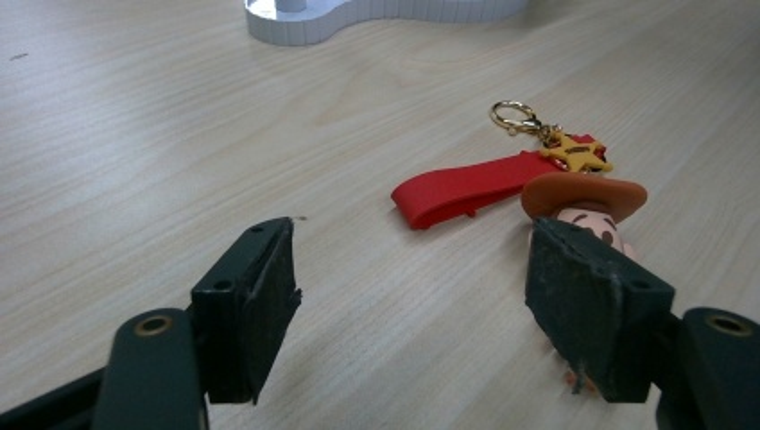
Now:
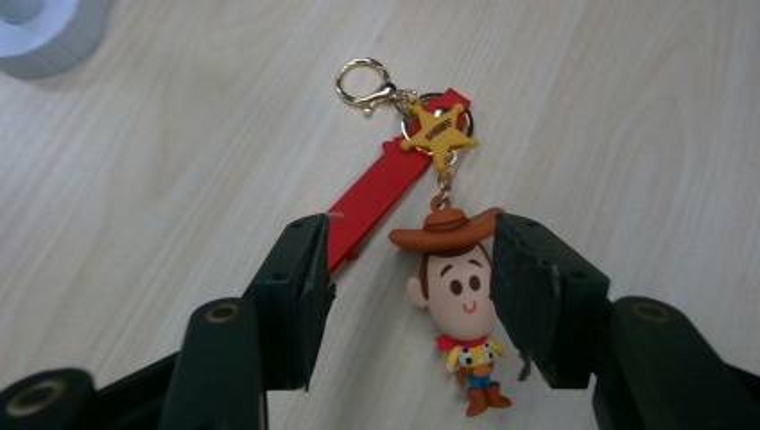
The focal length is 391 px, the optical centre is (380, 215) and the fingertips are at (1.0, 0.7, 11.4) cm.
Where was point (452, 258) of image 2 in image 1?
[589, 211]
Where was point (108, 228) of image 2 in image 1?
[270, 128]
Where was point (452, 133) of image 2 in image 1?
[589, 156]
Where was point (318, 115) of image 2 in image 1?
[469, 122]
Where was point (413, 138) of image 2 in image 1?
[552, 150]
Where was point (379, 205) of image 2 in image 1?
[507, 181]
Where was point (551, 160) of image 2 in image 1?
[676, 216]
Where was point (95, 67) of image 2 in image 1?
[314, 50]
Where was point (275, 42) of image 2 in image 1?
[450, 76]
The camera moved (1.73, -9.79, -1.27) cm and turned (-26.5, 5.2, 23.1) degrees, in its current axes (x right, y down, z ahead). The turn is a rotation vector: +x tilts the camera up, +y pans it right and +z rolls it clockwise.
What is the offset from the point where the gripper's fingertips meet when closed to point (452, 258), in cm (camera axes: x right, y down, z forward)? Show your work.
Match in image 1: (589, 211)
Lens distortion: small
With the camera's turn undone = (589, 211) rotated by (26.5, -5.2, -23.1) degrees = (518, -66)
Shift in y = -66 - 258 = -324 px
Pixels from centre = -66 - 215 = -281 px
Depth = (focal length * move down - pixels from centre * move ahead) / shift = (391 * (-9.79) - (-281) * (-1.27)) / (-324) = (-3827.89 - 356.87) / (-324) = -4184.76 / (-324) = 12.9 cm
Right of the camera = (x - centre x) * depth / focal length = (452 - 380) * 12.9 / 391 = 2.4 cm
Down from the camera = (y - centre y) * depth / focal length = (258 - 215) * 12.9 / 391 = 1.4 cm
From the fingertips = (right, down, depth) - fingertips = (2.4, 1.4, 12.9) - (1.0, 0.7, 11.4) = (1.4, 0.7, 1.5) cm
Between the fingers? maybe
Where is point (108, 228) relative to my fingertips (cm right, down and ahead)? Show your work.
Match in image 1: (270, 128)
Lens distortion: small
With the camera's turn undone = (270, 128) rotated by (26.5, -5.2, -23.1) degrees = (127, -24)
Shift in y = -24 - 228 = -252 px
Pixels from centre = -24 - 215 = -239 px
Depth = (focal length * move down - pixels from centre * move ahead) / shift = (391 * (-9.79) - (-239) * (-1.27)) / (-252) = (-3827.89 - 303.53) / (-252) = -4131.42 / (-252) = 16.4 cm
Right of the camera = (x - centre x) * depth / focal length = (108 - 380) * 16.4 / 391 = -11.4 cm
Down from the camera = (y - centre y) * depth / focal length = (228 - 215) * 16.4 / 391 = 0.5 cm
From the fingertips = (right, down, depth) - fingertips = (-11.4, 0.5, 16.4) - (1.0, 0.7, 11.4) = (-12.4, -0.2, 5.0) cm
Between the fingers? no
